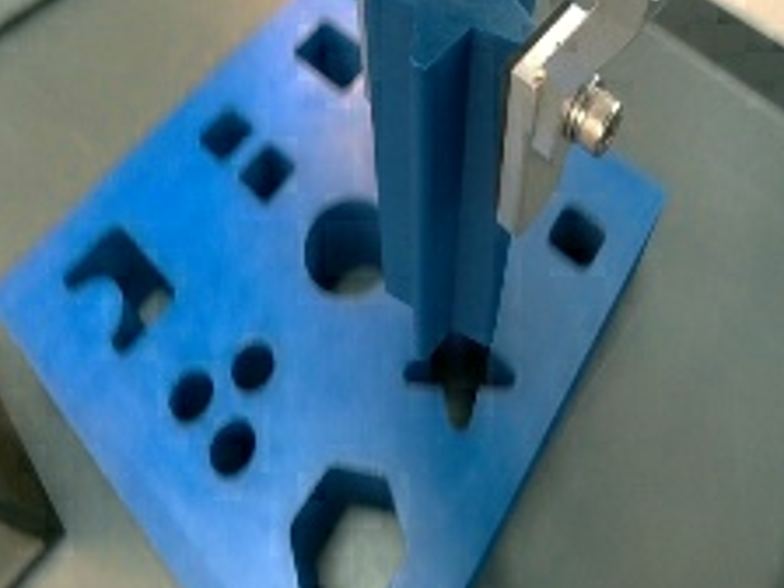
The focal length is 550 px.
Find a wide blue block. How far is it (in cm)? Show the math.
Position in the image: (194, 320)
Endpoints: (90, 198), (524, 481)
Size in pixels = sqrt((524 - 90)**2 + (481 - 198)**2) = 518 px
Actual size ~ 23.2 cm
Distance = focal length * actual size / size in pixels = 550 * 23.2 / 518 = 24.6 cm
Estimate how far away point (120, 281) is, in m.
0.28
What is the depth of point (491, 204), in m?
0.14
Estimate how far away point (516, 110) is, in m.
0.11
